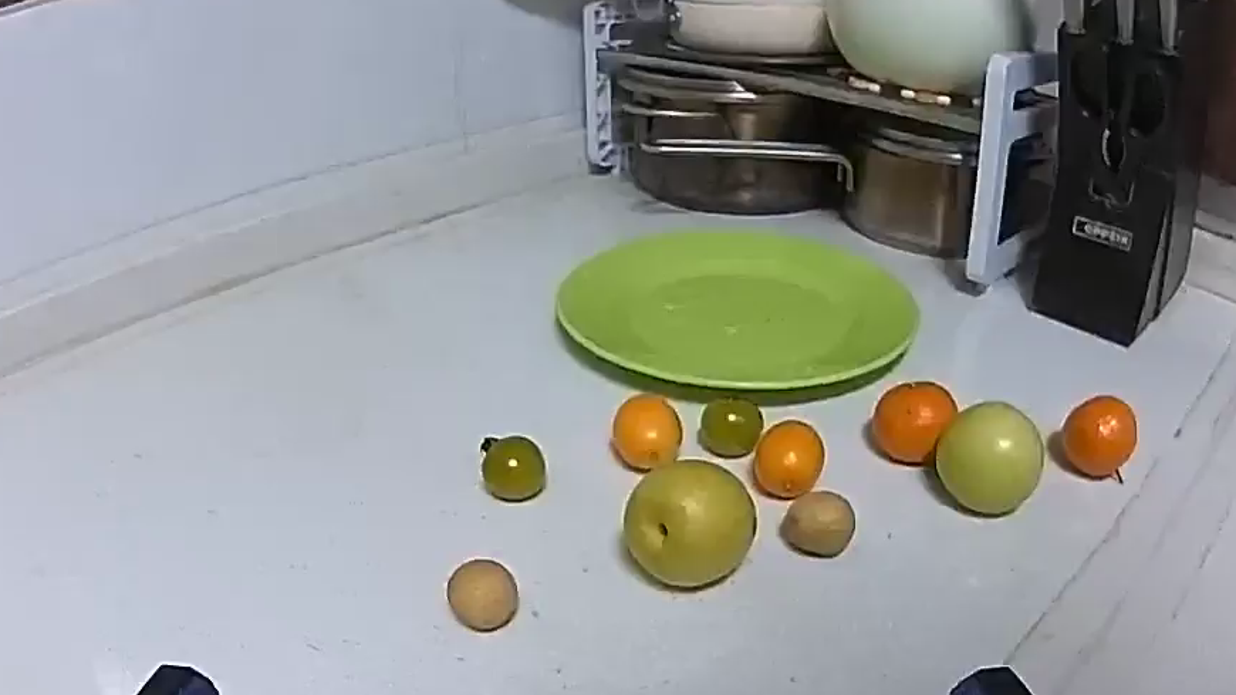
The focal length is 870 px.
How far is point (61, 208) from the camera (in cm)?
52.7
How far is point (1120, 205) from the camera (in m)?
0.469
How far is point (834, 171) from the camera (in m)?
0.700
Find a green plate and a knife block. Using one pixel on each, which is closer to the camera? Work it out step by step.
Green plate: at (708, 310), depth: about 53.7 cm
Knife block: at (1118, 232), depth: about 47.5 cm
Depths: 47.5 < 53.7
Closer to the camera: knife block
